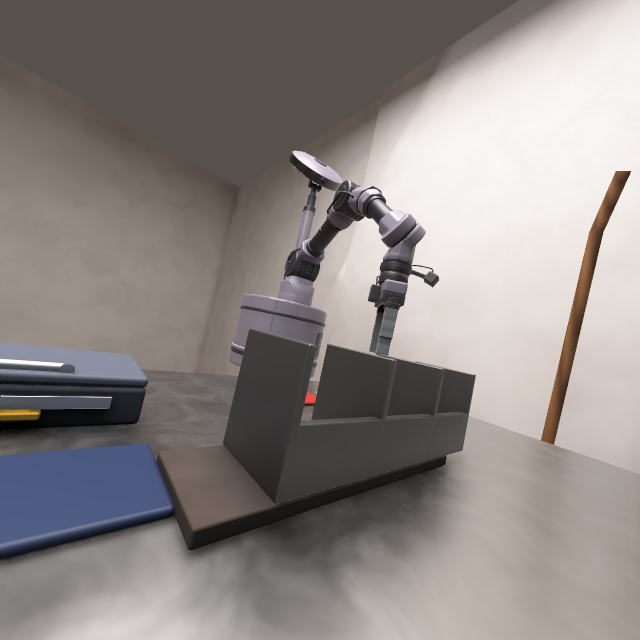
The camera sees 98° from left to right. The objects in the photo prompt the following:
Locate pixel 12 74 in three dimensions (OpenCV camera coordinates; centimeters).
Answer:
(-302.9, -241.8, 270.5)

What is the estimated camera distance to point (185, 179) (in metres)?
3.776

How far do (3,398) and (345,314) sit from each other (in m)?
1.803

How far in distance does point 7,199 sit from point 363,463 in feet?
13.995

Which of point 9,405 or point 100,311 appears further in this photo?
point 100,311

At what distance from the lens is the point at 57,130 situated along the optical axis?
2.940 metres

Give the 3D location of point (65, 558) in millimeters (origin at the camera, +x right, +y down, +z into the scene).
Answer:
(-129, 121, 139)

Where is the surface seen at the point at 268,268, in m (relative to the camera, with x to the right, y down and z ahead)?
(-0.575, -0.575, 3.063)

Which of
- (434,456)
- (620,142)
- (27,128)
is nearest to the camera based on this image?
(434,456)

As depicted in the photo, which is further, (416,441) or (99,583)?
(416,441)

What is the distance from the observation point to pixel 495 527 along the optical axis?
0.825 feet

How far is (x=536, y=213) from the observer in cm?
122.6

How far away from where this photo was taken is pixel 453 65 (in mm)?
1712

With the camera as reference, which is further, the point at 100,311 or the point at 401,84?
the point at 100,311

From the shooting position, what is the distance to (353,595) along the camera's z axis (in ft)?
0.502

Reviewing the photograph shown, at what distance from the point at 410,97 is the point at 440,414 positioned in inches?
92.45

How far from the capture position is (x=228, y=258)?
158.33 inches

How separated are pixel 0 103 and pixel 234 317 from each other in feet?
9.879

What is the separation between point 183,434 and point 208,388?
0.211 metres

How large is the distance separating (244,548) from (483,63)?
2.337m

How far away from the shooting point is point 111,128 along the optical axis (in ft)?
10.577

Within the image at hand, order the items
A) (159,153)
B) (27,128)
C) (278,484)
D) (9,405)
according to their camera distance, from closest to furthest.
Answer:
(278,484) → (9,405) → (27,128) → (159,153)

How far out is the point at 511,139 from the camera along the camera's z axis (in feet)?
4.488
